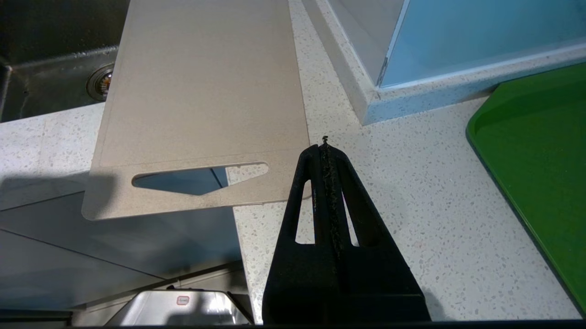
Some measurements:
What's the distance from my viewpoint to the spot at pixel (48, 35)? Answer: It's 66.6 cm away.
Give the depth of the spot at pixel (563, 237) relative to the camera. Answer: It's roughly 28.3 cm from the lens.
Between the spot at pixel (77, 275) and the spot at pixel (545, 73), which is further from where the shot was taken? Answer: The more distant is the spot at pixel (77, 275).
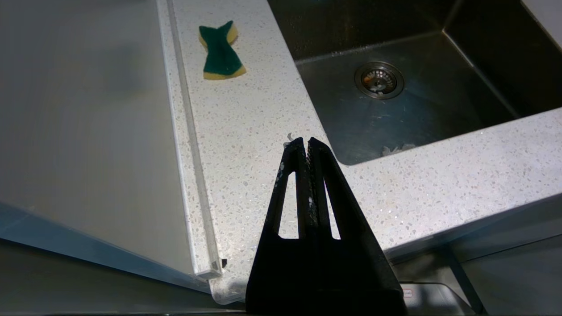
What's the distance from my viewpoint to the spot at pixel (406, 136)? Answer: It's 64.0 cm away.
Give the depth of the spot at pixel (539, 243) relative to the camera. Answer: It's roughly 72.7 cm from the lens.
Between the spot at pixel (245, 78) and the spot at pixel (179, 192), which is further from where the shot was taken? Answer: The more distant is the spot at pixel (245, 78).
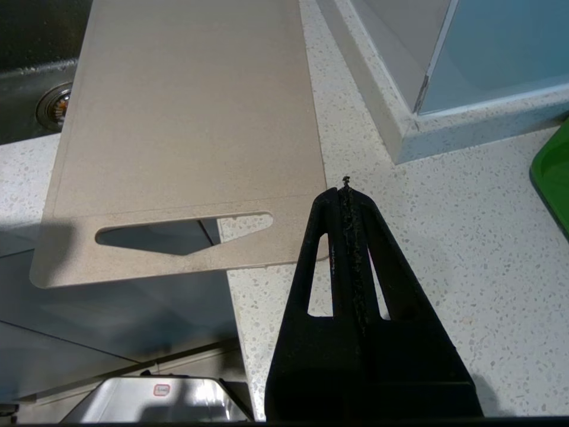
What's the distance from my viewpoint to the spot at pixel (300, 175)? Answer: It's 31.8 cm away.
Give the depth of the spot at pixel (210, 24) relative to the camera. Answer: It's roughly 39.9 cm from the lens.
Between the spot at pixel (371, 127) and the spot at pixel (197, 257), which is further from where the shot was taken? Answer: The more distant is the spot at pixel (371, 127).
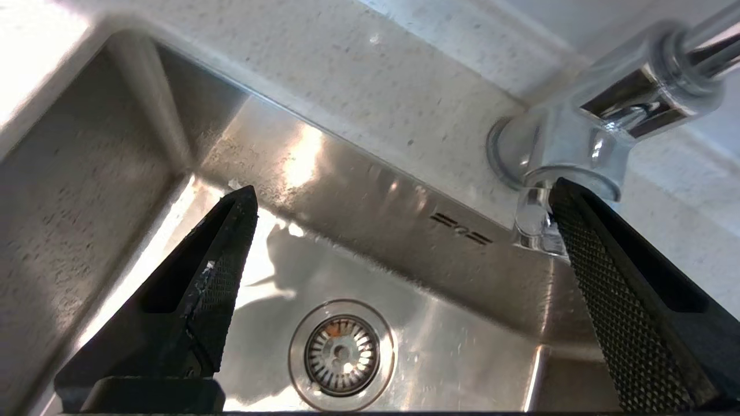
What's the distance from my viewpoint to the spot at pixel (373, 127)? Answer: It's 24.4 cm away.
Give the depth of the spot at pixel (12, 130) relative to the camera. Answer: It's roughly 17.9 cm from the lens.
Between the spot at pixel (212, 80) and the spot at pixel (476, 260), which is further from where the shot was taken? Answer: The more distant is the spot at pixel (476, 260).
